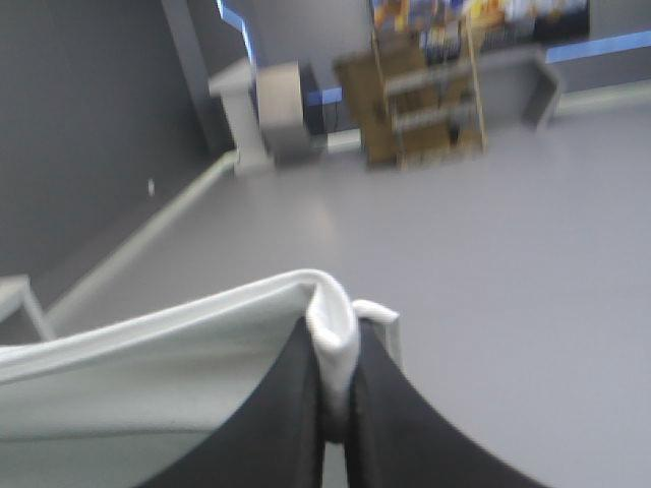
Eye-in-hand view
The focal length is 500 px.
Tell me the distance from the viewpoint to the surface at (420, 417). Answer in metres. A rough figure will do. about 0.08m
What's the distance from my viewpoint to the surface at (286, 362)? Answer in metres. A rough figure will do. about 0.09m
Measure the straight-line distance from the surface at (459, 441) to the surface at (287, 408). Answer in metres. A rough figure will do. about 0.03m
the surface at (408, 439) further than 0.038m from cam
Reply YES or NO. YES
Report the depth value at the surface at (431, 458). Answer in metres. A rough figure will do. about 0.07m
